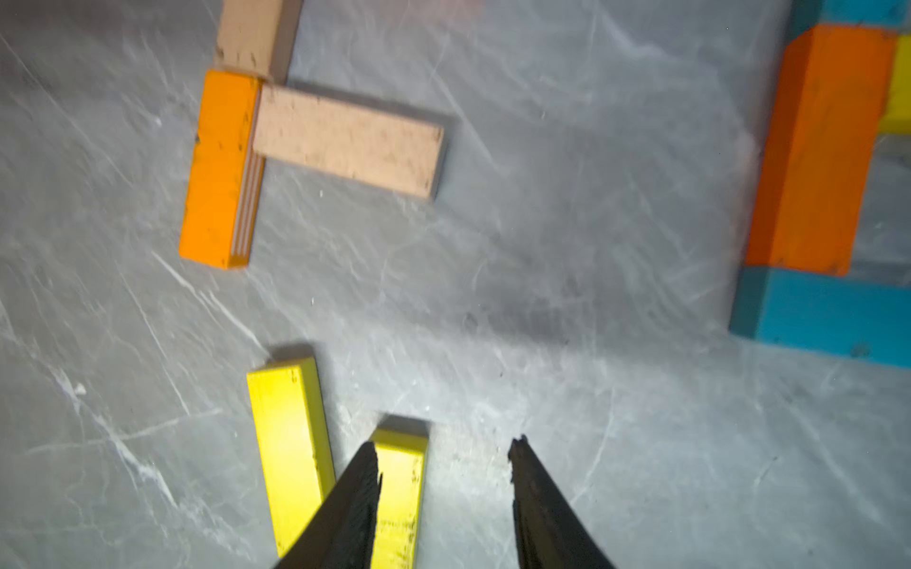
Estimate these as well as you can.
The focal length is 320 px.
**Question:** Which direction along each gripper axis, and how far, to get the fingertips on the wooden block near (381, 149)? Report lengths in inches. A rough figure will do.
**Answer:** left 1 / up 3 / forward 4

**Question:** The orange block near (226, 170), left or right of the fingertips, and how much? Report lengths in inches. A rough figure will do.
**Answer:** left 4

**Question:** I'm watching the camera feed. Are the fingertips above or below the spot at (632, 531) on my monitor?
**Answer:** above

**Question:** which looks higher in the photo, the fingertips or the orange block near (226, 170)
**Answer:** the orange block near (226, 170)

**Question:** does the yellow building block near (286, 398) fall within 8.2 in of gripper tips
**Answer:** yes

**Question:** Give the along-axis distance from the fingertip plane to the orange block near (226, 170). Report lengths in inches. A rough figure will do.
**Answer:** 4

